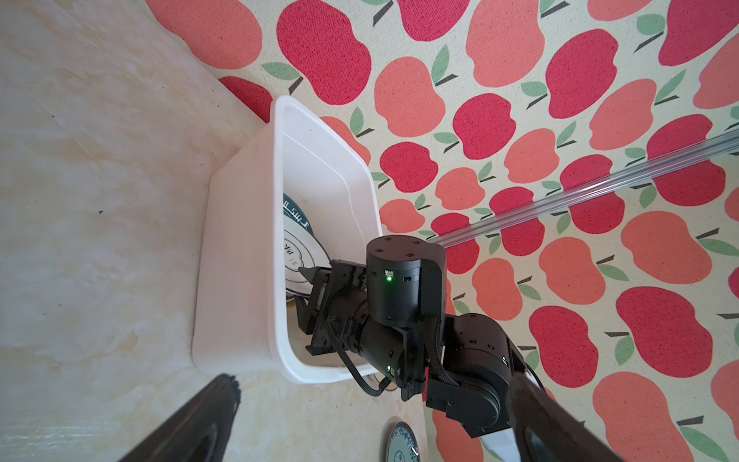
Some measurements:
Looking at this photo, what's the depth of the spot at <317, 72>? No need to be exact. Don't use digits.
Twenty-one inches
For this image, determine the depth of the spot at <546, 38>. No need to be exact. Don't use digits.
Twenty inches
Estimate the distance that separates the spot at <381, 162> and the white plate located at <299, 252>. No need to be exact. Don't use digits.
Fourteen inches
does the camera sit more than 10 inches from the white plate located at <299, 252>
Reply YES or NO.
YES
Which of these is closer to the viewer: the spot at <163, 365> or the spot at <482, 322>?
The spot at <482, 322>
